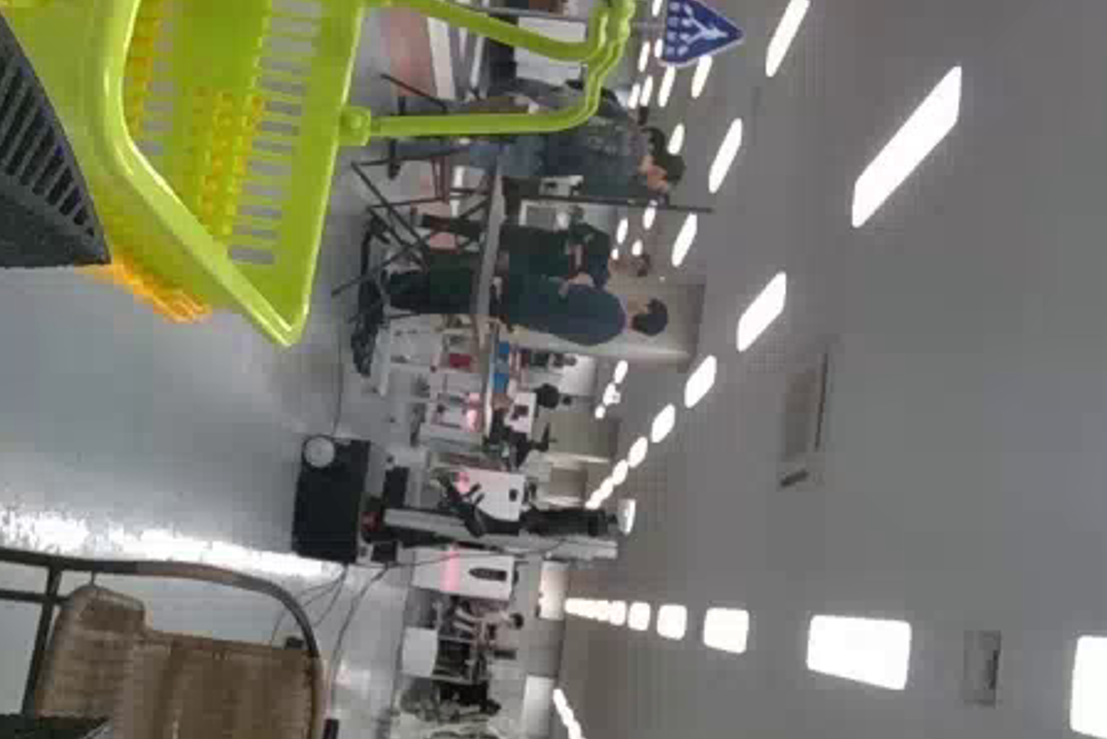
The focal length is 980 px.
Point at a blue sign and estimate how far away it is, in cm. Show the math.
Pixel: (695, 28)
Edges: (666, 28), (742, 38)
Apparent size = √((742 - 666)² + (38 - 28)²) = 77 px
Physical size ≈ 46.9 cm
Depth = focal length · physical size / apparent size = 980 · 46.9 / 77 = 596.9 cm
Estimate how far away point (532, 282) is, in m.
6.102
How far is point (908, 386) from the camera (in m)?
4.371
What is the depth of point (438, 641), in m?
9.391
